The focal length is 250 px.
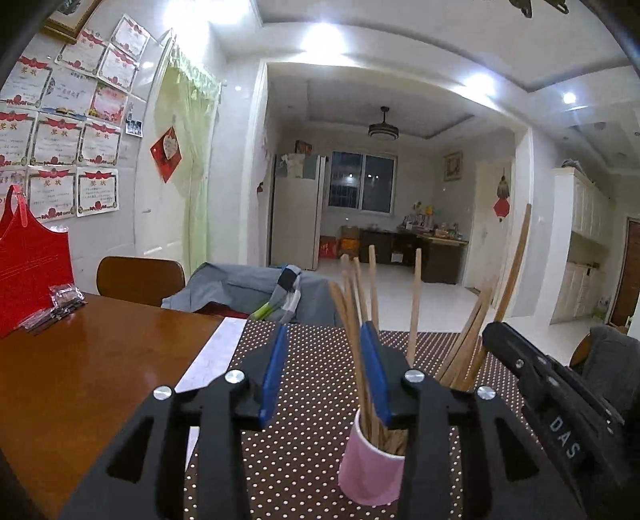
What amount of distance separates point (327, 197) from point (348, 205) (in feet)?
1.433

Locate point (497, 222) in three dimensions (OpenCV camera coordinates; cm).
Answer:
(255.1, -65.9, 288.8)

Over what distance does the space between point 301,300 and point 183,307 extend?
319mm

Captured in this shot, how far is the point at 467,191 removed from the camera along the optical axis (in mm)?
3402

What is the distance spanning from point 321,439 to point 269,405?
0.775ft

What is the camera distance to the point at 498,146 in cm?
253.2

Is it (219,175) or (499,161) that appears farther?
(499,161)

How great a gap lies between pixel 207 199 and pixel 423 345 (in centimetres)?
208.1

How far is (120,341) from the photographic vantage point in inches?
13.92

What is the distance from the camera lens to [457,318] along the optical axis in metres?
2.316

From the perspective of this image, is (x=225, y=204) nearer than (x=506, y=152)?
Yes

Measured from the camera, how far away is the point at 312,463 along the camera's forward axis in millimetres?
209

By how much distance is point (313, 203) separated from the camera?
3.471m

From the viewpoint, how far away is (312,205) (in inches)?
136.90

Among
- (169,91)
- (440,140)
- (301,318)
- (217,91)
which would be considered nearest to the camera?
(301,318)

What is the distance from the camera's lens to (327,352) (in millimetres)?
443

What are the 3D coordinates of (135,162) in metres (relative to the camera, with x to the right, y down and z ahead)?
(-0.971, -0.549, 0.926)

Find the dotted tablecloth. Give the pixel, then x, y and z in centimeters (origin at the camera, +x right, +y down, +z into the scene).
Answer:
[304, 440], at (-2.1, 20.7, 24.2)

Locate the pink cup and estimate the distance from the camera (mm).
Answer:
(370, 468), 142 mm
